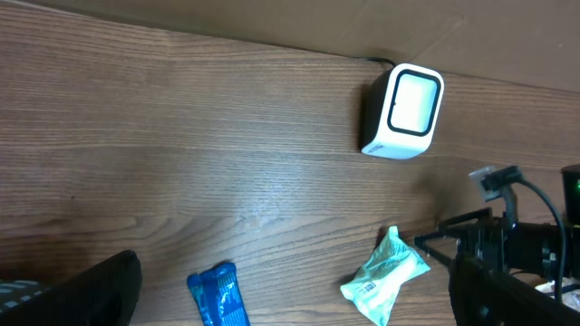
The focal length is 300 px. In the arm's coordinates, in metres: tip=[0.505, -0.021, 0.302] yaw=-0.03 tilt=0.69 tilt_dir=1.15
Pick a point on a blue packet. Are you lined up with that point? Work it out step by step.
Blue packet: pixel (212, 285)
Going straight down, the gripper lands at: (220, 228)
Offset right in the image ≈ -0.024 m
Offset up in the image ≈ -0.004 m
Image right, in the arm's axes = (cos(yaw), sin(yaw)) = (cos(-0.03), sin(-0.03)) = (1.000, -0.030)
Image up, in the arm's axes = (-sin(yaw), cos(yaw)) = (0.030, 1.000)
Move = offset right × image right + offset up × image up = -0.024 × (1.000, -0.030) + (-0.004) × (0.030, 1.000) = (-0.024, -0.003) m
Goal = tip + move = (0.505, -0.021) + (-0.024, -0.003) = (0.481, -0.024) m
Length of the move = √((-0.024)² + (-0.003)²) = 0.024 m
Lined up (within 0.02 m)? 0.024 ≥ 0.02, so no
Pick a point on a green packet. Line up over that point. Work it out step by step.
Green packet: pixel (395, 263)
Going straight down, the gripper lands at: (220, 228)
Offset right in the image ≈ 0.237 m
Offset up in the image ≈ -0.049 m
Image right, in the arm's axes = (cos(yaw), sin(yaw)) = (cos(-0.03), sin(-0.03)) = (1.000, -0.030)
Image up, in the arm's axes = (-sin(yaw), cos(yaw)) = (0.030, 1.000)
Move = offset right × image right + offset up × image up = 0.237 × (1.000, -0.030) + (-0.049) × (0.030, 1.000) = (0.236, -0.056) m
Goal = tip + move = (0.505, -0.021) + (0.236, -0.056) = (0.741, -0.077) m
Length of the move = √(0.236² + (-0.056)²) = 0.243 m
Lined up to begin with (within 0.02 m)? 0.243 ≥ 0.02, so no
